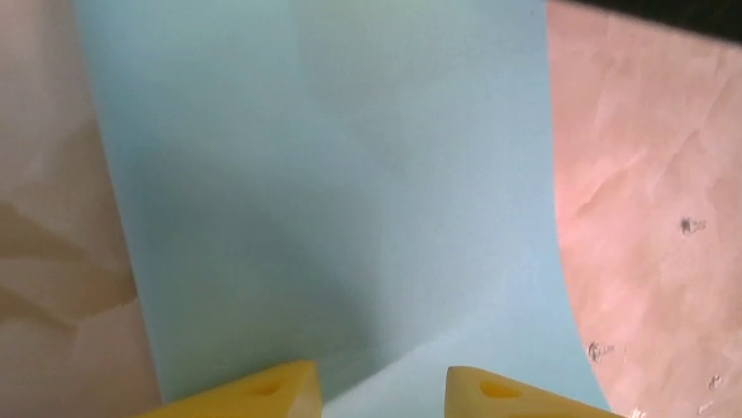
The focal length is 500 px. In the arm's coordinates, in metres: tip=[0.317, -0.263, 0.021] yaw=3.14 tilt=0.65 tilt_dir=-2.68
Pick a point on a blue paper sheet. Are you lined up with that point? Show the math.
Blue paper sheet: at (324, 110)
Spot straight below the gripper: (361, 373)
Offset right in the picture ≈ -0.007 m
Offset up in the picture ≈ 0.051 m
Picture right, in the arm's axes = (cos(yaw), sin(yaw)) = (cos(3.14), sin(3.14)) = (-1.000, 0.002)
Picture up, in the arm's axes = (-sin(yaw), cos(yaw)) = (-0.002, -1.000)
Move = offset right * picture right + offset up * picture up = -0.007 * (-1.000, 0.002) + 0.051 * (-0.002, -1.000) = (0.007, -0.051) m
Target = tip + move = (0.317, -0.263) + (0.007, -0.051) = (0.324, -0.314) m
Length of the move = sqrt(0.007^2 + (-0.051)^2) = 0.051 m
Lined up (within 0.02 m)? 0.051 >= 0.02, so no
